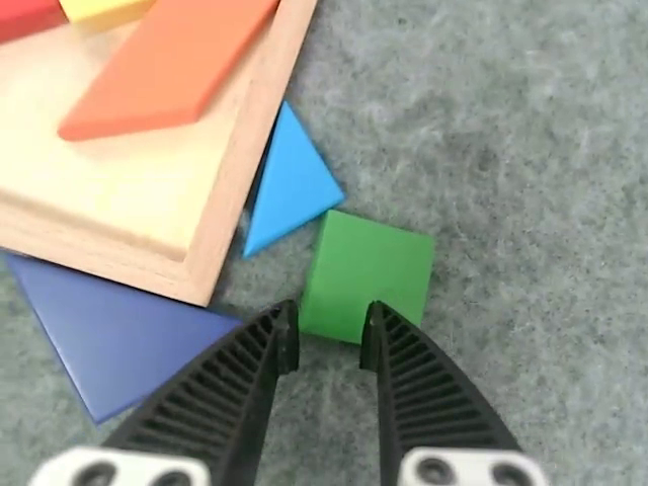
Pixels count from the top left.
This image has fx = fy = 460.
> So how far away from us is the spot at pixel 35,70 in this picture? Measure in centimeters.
12.7 centimeters.
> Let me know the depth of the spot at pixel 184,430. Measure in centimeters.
8.3 centimeters.
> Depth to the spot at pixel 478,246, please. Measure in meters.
0.152 meters.
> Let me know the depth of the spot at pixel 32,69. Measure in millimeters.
127 millimeters.
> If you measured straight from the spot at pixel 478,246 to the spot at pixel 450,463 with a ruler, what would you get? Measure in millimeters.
91 millimeters.
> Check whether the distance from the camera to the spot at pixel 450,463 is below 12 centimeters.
Yes.
